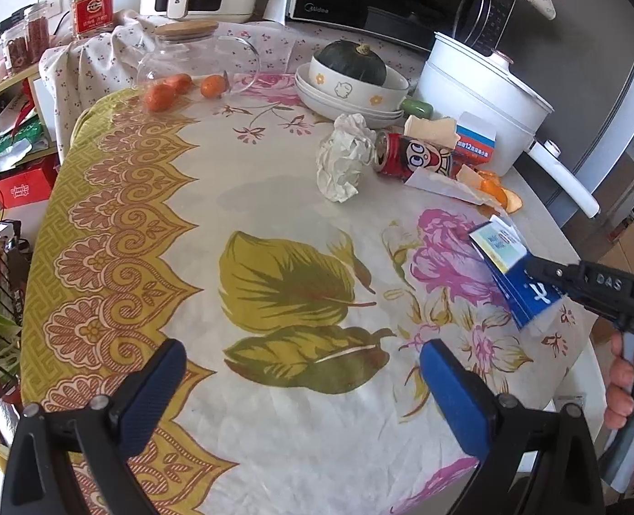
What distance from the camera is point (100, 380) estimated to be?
12.8 centimetres

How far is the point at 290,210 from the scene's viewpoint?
0.249 m

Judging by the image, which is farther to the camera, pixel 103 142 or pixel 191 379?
pixel 103 142

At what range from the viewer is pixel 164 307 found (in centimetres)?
17.0

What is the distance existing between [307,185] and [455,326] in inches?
7.60

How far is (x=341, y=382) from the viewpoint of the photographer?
0.172m

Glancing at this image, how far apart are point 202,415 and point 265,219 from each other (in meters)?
0.162

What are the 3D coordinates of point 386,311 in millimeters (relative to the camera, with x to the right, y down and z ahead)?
(54, 42, 211)

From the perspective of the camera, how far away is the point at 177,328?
0.165 meters

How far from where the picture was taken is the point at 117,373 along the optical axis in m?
0.135

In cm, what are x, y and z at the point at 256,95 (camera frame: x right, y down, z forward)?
(-8.9, -24.8, 37.0)

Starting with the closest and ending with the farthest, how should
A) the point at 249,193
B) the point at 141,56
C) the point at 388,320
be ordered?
the point at 388,320 < the point at 249,193 < the point at 141,56

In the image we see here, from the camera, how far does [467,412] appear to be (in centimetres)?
6.9

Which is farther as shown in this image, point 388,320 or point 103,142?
point 103,142

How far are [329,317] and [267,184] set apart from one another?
0.143m

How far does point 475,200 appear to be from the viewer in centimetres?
32.8

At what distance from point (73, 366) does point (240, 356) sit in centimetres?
12.3

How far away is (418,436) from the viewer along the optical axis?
157 millimetres

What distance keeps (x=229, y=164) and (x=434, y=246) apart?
0.740 ft

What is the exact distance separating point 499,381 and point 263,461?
205 mm

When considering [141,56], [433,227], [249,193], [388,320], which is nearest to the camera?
[388,320]

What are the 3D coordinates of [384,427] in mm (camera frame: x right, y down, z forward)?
(47, 113, 159)

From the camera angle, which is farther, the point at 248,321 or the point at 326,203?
the point at 326,203
